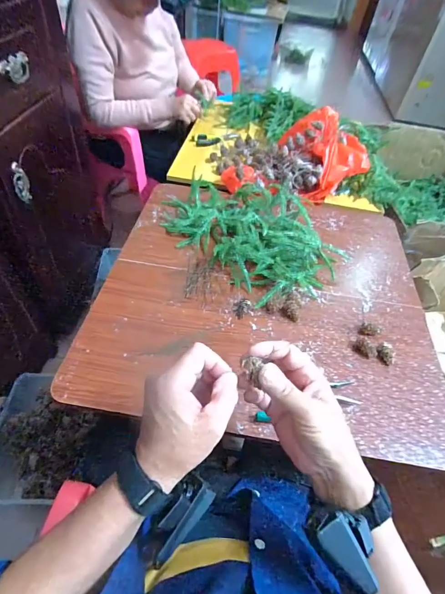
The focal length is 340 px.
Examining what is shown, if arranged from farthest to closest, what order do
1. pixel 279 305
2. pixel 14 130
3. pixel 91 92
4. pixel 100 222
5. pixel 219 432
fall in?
pixel 100 222 > pixel 91 92 > pixel 14 130 > pixel 279 305 > pixel 219 432

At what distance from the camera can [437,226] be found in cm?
85.2

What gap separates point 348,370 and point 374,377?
0.040 metres

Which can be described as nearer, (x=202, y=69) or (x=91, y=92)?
(x=91, y=92)

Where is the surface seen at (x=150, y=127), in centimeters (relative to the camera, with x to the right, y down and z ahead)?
(-23.1, -54.2, 107.9)

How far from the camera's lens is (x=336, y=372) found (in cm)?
52.2

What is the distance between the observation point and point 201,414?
293 mm

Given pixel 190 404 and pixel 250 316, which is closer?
pixel 190 404

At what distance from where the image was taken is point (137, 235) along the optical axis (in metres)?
0.688

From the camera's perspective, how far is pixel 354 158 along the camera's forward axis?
32.61 inches

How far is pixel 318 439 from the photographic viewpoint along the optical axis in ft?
0.995

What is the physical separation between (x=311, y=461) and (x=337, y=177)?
0.707m

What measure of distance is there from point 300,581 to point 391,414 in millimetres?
262

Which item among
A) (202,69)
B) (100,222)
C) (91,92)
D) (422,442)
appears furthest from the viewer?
(202,69)

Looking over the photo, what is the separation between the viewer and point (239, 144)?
0.974 metres

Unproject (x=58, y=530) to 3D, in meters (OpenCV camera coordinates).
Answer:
(-0.142, 0.204, 0.294)

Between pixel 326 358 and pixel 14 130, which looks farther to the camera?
pixel 14 130

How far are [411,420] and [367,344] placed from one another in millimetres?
122

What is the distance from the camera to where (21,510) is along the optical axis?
75.1 centimetres

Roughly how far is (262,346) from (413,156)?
1.374 m

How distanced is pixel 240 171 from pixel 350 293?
14.55 inches

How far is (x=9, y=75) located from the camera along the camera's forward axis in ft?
2.084

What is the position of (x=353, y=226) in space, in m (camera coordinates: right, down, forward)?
(0.304, -0.164, 0.782)
